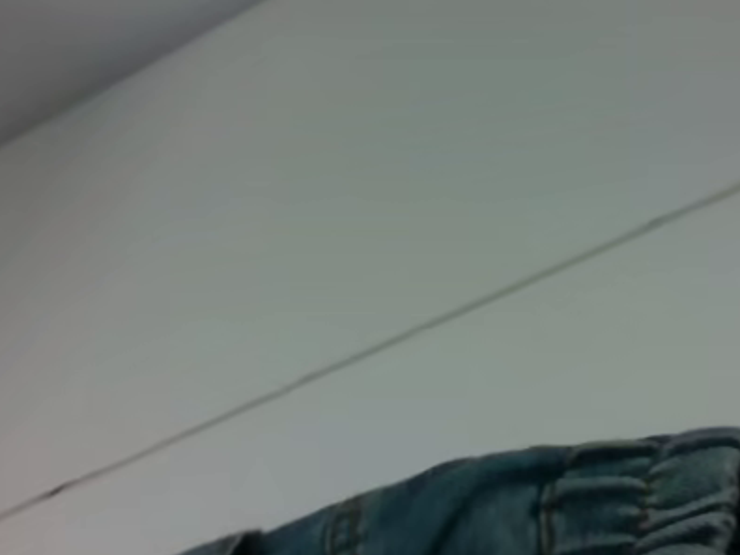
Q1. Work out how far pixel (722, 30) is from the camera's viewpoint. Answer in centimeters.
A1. 46.9 centimeters, roughly.

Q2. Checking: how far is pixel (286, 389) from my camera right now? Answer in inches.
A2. The camera is 16.8 inches from pixel (286, 389).

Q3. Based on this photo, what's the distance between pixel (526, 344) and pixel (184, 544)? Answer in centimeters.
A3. 13.2 centimeters or so.

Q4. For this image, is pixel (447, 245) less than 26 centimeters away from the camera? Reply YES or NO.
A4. NO.

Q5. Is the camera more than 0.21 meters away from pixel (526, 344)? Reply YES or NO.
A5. YES.

